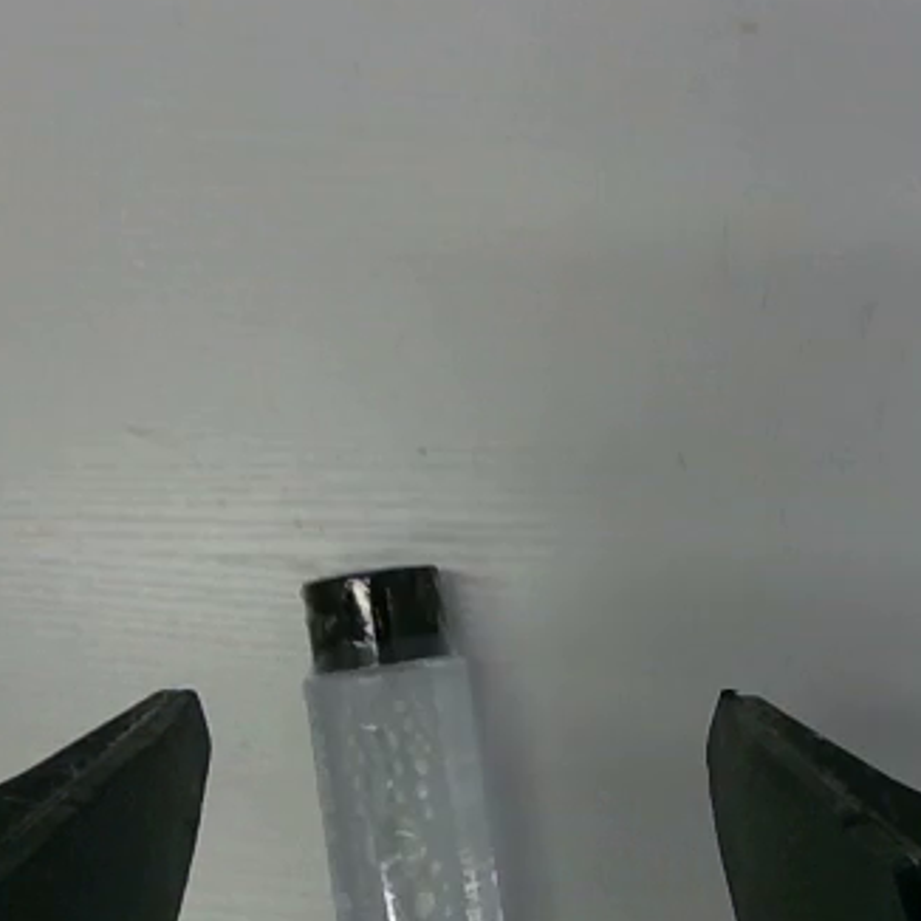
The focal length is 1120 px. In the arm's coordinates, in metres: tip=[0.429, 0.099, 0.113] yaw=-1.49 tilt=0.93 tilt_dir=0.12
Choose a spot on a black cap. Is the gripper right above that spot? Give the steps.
Black cap: at (377, 620)
Where the gripper would land: (481, 689)
Error right in the picture ≈ -0.021 m
Error up in the picture ≈ 0.016 m
Picture right, in the arm's axes = (cos(yaw), sin(yaw)) = (cos(-1.49), sin(-1.49)) = (0.081, -0.997)
Picture up, in the arm's axes = (-sin(yaw), cos(yaw)) = (0.997, 0.081)
Move = error right * picture right + error up * picture up = -0.021 * (0.081, -0.997) + 0.016 * (0.997, 0.081) = (0.014, 0.022) m
Goal = tip + move = (0.429, 0.099) + (0.014, 0.022) = (0.443, 0.121) m
Distance to move = sqrt(0.014^2 + 0.022^2) = 0.026 m
Lined up (within 0.02 m)? 0.026 >= 0.02, so no
